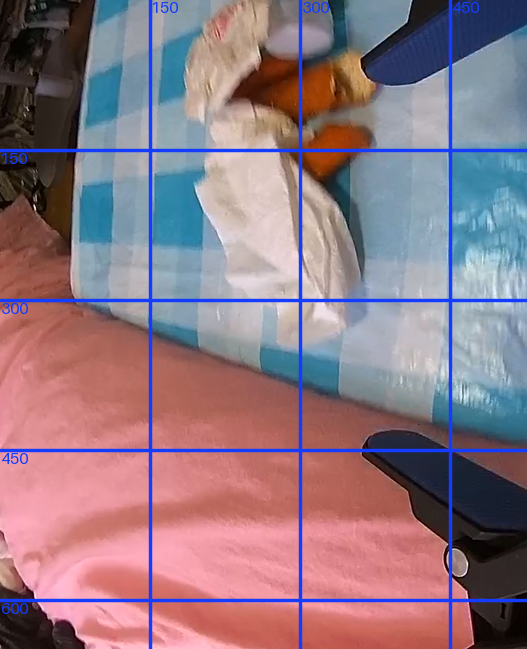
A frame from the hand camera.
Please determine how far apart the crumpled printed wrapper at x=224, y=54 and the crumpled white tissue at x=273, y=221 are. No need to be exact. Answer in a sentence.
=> The 3D distance between the crumpled printed wrapper at x=224, y=54 and the crumpled white tissue at x=273, y=221 comes to 93 mm.
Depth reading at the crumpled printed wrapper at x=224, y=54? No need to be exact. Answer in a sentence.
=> From where the picture was taken, the crumpled printed wrapper at x=224, y=54 is about 189 mm away.
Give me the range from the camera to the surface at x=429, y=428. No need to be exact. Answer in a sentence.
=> The surface at x=429, y=428 has a depth from the camera of 207 mm.
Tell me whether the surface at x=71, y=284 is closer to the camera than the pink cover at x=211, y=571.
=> no
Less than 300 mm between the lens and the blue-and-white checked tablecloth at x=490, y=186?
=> yes
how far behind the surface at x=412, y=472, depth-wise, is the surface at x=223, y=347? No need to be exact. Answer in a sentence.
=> The front-to-back separation from the surface at x=412, y=472 back to the surface at x=223, y=347 is 196 mm.
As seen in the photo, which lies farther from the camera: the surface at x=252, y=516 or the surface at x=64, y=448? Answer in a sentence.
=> From the camera's viewpoint, the farther of the surface at x=252, y=516 and the surface at x=64, y=448 is the surface at x=64, y=448.
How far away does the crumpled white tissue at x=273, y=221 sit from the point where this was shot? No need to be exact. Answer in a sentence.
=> The crumpled white tissue at x=273, y=221 lies at roughly 220 mm from the camera.
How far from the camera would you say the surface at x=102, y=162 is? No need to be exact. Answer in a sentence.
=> From where the picture was taken, the surface at x=102, y=162 is about 349 mm away.
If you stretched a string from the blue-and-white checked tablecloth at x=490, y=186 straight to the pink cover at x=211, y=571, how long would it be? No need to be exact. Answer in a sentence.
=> Measured in 3D, the distance from the blue-and-white checked tablecloth at x=490, y=186 to the pink cover at x=211, y=571 is 284 mm.
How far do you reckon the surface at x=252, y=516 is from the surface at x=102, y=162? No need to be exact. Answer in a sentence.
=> Between the surface at x=252, y=516 and the surface at x=102, y=162, the distance is 312 mm.
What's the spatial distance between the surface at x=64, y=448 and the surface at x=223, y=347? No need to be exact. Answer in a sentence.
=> The straight-line distance between the surface at x=64, y=448 and the surface at x=223, y=347 is 197 mm.
